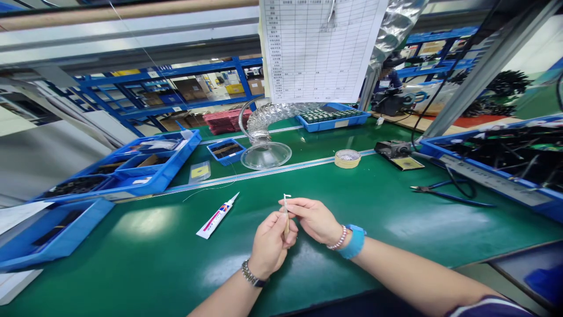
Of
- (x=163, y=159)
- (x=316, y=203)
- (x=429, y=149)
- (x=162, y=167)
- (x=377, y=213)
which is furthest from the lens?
(x=163, y=159)

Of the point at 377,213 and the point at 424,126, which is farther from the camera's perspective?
the point at 424,126

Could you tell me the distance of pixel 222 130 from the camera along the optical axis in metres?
0.919

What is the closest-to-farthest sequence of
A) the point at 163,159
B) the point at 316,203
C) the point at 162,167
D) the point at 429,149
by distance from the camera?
the point at 316,203, the point at 429,149, the point at 162,167, the point at 163,159

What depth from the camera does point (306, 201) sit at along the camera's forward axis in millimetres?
269

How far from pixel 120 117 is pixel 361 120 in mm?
3352

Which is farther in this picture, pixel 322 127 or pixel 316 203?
pixel 322 127

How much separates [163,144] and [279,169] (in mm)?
618

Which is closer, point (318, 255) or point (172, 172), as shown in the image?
point (318, 255)

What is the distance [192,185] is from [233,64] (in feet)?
6.707

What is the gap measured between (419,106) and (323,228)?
108.7 centimetres

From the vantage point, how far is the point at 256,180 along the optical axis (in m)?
0.498

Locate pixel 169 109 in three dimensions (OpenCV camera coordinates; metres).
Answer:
(-1.737, -0.990, 2.073)

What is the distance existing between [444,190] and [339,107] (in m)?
0.889

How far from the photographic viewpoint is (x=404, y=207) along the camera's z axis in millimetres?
347

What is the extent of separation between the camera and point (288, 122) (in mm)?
1107

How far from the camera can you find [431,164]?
455 mm

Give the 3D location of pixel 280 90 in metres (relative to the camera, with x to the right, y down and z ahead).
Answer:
(-0.010, -0.220, 0.332)

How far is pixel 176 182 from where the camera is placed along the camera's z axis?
550mm

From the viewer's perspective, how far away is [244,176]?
0.520 meters

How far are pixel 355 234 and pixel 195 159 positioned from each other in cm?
74.8

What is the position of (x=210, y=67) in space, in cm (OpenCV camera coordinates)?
(-86.2, -143.2, 160.6)

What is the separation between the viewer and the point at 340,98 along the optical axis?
1.076 ft
